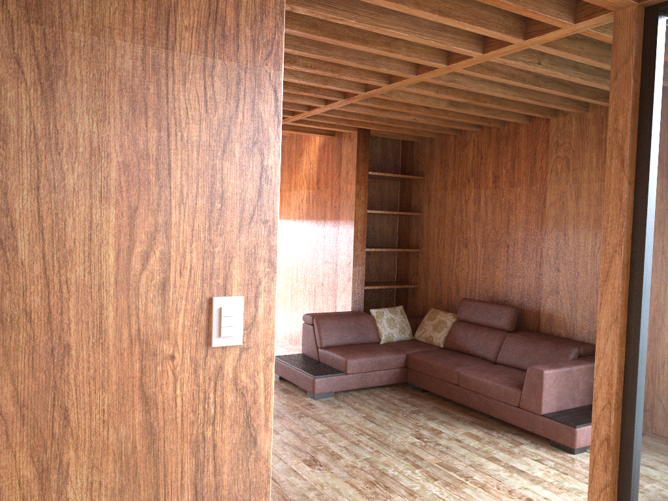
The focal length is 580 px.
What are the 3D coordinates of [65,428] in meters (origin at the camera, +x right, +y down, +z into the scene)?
(-0.62, 0.39, 1.28)

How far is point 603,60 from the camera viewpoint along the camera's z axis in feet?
10.3

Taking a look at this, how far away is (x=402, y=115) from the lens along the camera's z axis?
4869 mm

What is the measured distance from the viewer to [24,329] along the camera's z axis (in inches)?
48.5

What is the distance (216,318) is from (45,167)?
0.51 meters

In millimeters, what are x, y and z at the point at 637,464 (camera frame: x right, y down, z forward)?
(1220, 872, 2398)

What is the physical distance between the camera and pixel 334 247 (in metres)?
5.94

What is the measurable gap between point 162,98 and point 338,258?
4.57 metres

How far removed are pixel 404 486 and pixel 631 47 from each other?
234cm

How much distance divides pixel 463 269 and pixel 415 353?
42.2 inches

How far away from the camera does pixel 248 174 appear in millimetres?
1476

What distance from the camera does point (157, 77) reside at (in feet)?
4.41

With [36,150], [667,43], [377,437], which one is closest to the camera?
[36,150]

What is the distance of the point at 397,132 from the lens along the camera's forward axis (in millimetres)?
5554

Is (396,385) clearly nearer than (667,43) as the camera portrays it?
No

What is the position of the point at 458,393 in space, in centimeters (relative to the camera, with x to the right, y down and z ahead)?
(89, 107, 444)

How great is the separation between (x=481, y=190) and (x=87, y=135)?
447 cm

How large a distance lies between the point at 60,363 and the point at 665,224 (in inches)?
86.5

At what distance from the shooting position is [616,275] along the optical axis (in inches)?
94.3

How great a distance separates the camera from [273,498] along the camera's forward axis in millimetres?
2873

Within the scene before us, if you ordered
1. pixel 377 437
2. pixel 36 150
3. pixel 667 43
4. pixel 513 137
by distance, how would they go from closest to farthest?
pixel 36 150
pixel 667 43
pixel 377 437
pixel 513 137

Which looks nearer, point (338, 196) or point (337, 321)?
point (337, 321)

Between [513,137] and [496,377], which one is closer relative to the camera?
[496,377]
